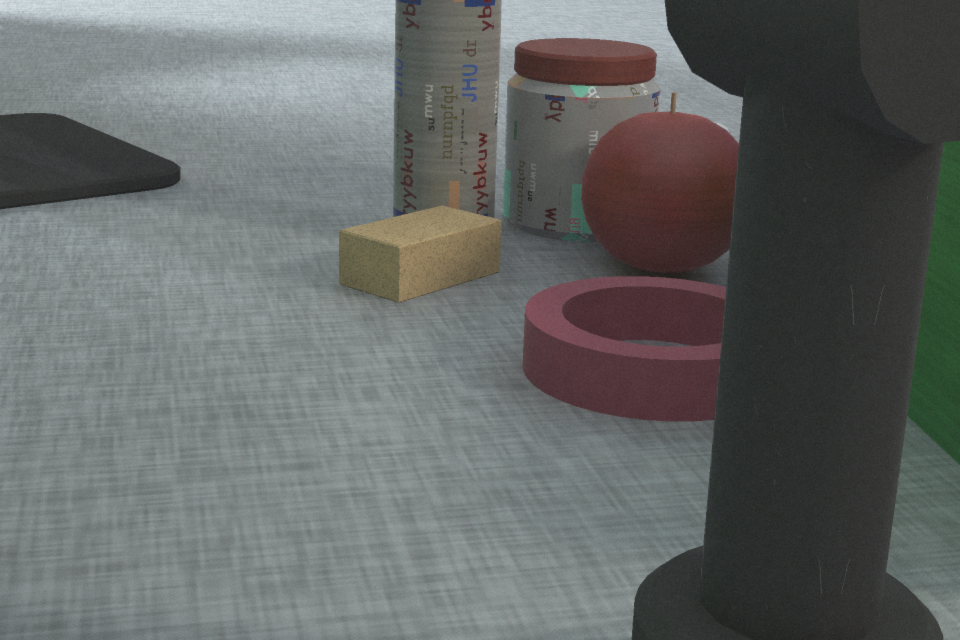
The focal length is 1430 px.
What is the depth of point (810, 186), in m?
0.283
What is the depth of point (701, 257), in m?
0.686
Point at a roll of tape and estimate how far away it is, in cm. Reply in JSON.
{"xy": [625, 366], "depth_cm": 52.3}
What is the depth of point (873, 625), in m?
0.322
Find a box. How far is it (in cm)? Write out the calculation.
Location: (419, 252)
Edges: (339, 273), (500, 234)
Apparent size = sqrt((500 - 339)^2 + (273 - 234)^2) = 166 px
Physical size: about 8.1 cm
Depth = focal length * physical size / apparent size = 1430 * 8.1 / 166 = 69.8 cm
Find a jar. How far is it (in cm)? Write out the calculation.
Location: (566, 124)
Edges: (577, 240), (585, 39)
Apparent size = sqrt((585 - 577)^2 + (240 - 39)^2) = 201 px
Physical size: about 11.2 cm
Depth = focal length * physical size / apparent size = 1430 * 11.2 / 201 = 79.7 cm
